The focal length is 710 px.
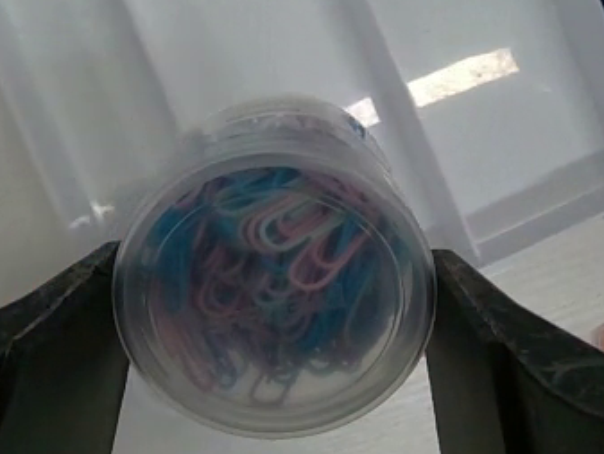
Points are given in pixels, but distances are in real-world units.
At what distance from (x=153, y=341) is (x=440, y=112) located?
185mm

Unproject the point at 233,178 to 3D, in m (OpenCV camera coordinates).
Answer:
(-0.012, -0.009, 0.129)

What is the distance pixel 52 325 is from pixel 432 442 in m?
0.226

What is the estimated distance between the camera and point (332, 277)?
0.442ft

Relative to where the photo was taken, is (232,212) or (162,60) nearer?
(232,212)

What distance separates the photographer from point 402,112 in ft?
0.916

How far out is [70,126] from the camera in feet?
0.892

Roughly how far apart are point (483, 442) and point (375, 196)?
49mm

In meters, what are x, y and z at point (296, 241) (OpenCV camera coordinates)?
(-0.001, 0.003, 0.133)

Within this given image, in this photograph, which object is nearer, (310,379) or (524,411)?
(524,411)

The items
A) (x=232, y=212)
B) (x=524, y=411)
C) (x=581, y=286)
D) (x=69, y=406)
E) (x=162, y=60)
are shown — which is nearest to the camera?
(x=524, y=411)

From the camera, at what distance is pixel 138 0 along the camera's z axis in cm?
27.0

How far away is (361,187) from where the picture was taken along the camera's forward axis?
0.426 ft

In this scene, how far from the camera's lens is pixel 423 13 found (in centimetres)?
27.9

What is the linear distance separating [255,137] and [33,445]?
66 mm

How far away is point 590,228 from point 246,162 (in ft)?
0.702

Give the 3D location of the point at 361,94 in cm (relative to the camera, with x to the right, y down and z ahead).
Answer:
(2.4, -5.3, 27.9)

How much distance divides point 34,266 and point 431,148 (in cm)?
16.2

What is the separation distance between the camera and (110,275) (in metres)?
0.130

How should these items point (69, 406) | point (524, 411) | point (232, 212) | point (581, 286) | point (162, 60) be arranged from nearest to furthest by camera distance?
point (524, 411), point (69, 406), point (232, 212), point (162, 60), point (581, 286)

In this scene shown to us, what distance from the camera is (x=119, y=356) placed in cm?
13.4

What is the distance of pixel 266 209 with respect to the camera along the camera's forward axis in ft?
0.429
